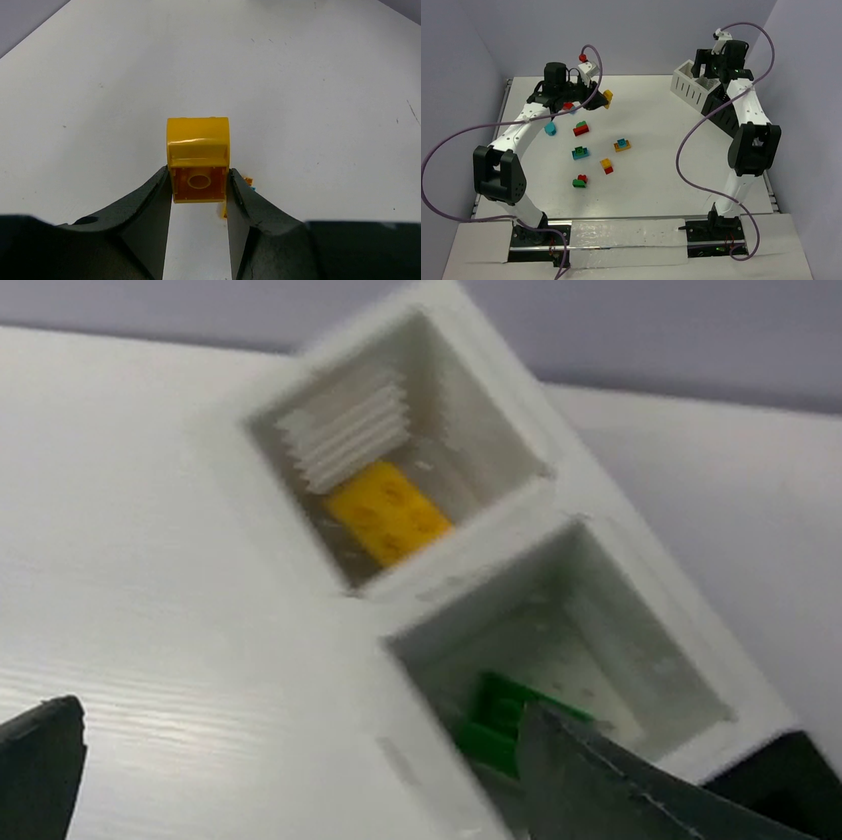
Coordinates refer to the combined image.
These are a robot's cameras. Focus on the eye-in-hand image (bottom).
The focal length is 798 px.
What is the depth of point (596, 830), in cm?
10.5
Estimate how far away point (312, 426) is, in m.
0.30
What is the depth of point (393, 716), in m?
0.24
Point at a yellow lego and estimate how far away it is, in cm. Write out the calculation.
Pixel: (389, 511)
Opposite edges: (357, 542), (416, 486)
Apparent size = √((416 − 357)² + (542 − 486)²) = 81 px
Physical size ≈ 3.3 cm
Distance = focal length × physical size / apparent size = 798 × 3.3 / 81 = 32.5 cm
